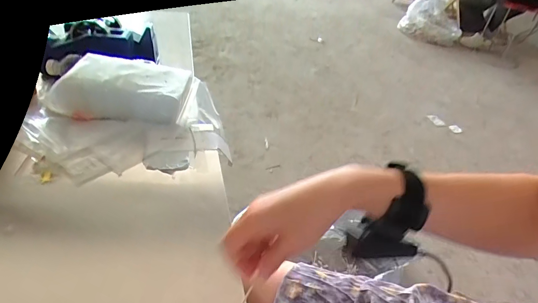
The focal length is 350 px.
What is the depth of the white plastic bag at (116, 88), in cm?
68.2
